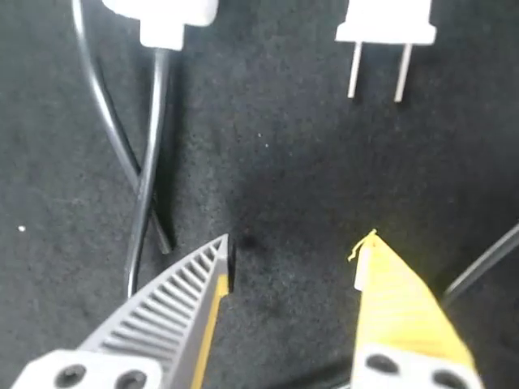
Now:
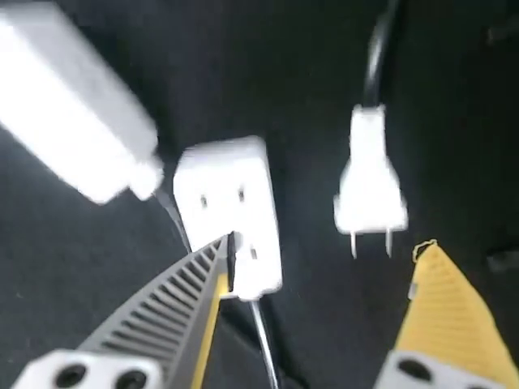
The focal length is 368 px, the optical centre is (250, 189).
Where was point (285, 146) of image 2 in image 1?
out of view
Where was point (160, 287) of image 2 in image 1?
on the gripper
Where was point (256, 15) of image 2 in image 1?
out of view
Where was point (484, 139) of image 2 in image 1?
out of view
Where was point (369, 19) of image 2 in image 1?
out of view
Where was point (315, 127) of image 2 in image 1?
out of view
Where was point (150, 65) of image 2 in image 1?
out of view
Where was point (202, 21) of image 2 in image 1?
out of view
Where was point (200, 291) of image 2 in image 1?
on the gripper
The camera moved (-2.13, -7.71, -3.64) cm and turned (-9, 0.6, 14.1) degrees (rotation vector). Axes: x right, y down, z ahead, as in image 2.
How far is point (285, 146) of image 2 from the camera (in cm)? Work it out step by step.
Same point in image 1: out of view, so can't triangulate
Depth by eye ≈ 12.7 cm
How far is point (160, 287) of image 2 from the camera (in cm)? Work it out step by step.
Same point in image 1: it moves with the camera, so can't triangulate
Depth by eye ≈ 9.8 cm
